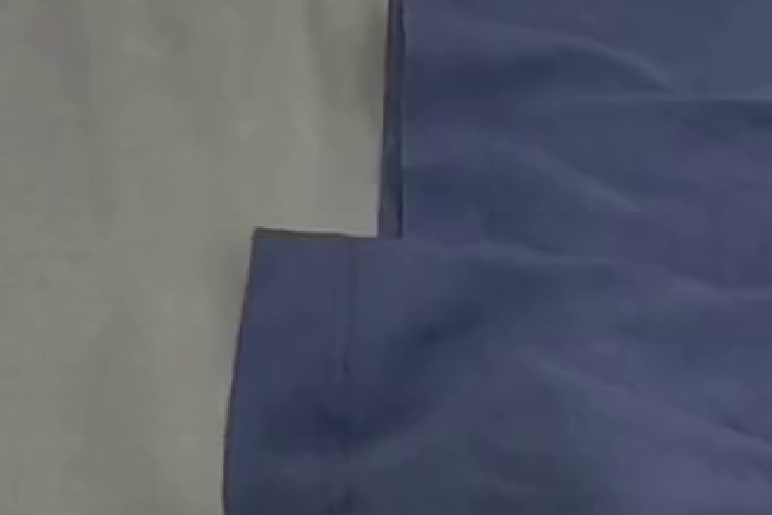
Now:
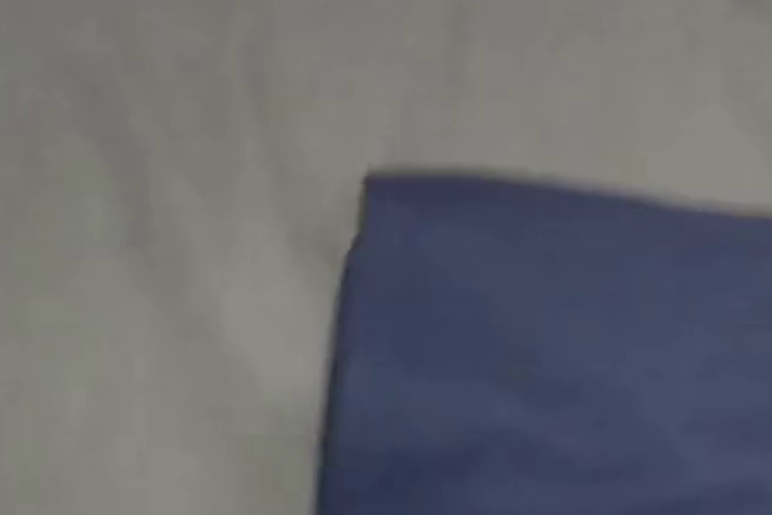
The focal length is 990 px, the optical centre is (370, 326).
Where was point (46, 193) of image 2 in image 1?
[63, 32]
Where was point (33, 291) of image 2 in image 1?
[53, 145]
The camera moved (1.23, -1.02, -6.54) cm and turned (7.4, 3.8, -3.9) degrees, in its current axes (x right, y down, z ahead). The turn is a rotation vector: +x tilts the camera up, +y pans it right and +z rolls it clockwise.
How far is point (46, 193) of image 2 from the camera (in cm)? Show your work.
In image 1: (63, 32)
Lens distortion: too large to triangulate
Estimated depth: about 35.6 cm
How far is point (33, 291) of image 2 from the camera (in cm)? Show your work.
In image 1: (53, 145)
Lens distortion: too large to triangulate
Estimated depth: about 32.0 cm
